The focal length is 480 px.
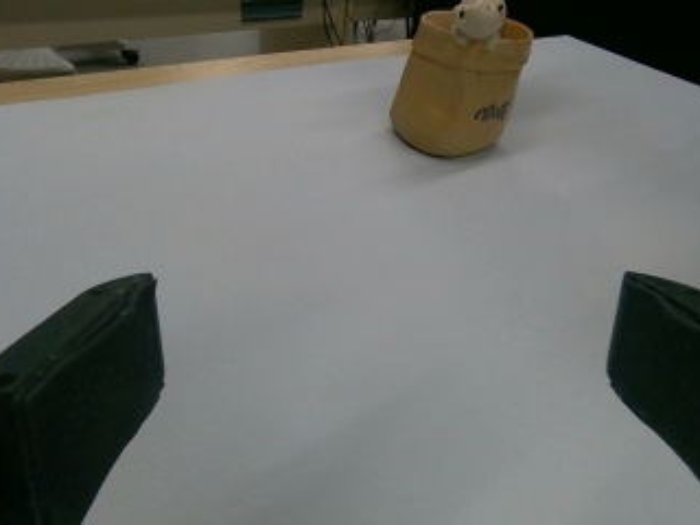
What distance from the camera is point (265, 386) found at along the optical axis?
17.6 centimetres

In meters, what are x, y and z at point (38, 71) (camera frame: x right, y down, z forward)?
(-1.038, -0.638, 1.537)

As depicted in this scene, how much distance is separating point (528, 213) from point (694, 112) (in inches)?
11.92

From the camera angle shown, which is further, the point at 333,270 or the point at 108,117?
the point at 108,117

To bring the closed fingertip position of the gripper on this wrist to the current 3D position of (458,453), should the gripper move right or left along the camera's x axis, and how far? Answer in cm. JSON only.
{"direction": "right", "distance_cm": 3.1}

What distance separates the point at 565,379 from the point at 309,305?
0.363 ft

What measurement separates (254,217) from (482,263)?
0.400 feet

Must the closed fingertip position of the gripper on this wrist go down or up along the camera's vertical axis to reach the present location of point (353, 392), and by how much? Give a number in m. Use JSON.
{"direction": "down", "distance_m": 0.041}

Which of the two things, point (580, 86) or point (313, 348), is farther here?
point (580, 86)

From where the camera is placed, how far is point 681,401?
0.07 m

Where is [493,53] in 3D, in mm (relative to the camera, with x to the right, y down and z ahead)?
(86, -126, 287)

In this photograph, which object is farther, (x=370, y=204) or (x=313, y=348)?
(x=370, y=204)

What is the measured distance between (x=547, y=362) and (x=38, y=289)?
218mm

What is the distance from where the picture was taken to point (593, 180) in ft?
1.09

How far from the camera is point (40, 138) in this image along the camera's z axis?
0.941 feet

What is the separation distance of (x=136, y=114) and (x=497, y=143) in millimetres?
262

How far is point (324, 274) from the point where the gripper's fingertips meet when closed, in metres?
0.11

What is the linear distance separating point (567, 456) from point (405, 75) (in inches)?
9.91

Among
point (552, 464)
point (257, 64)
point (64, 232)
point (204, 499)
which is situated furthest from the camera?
point (257, 64)

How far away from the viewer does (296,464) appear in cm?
15.5

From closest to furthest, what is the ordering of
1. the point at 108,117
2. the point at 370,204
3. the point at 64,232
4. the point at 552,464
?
the point at 552,464, the point at 64,232, the point at 370,204, the point at 108,117

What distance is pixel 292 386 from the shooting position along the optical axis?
178 mm

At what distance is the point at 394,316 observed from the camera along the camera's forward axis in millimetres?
212

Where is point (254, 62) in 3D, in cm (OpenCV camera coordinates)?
(-9.5, -20.0, 47.1)

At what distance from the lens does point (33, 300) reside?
19.2 centimetres

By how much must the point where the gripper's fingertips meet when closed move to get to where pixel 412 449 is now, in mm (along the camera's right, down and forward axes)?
(15, 57, 50)

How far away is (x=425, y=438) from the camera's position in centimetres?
16.8
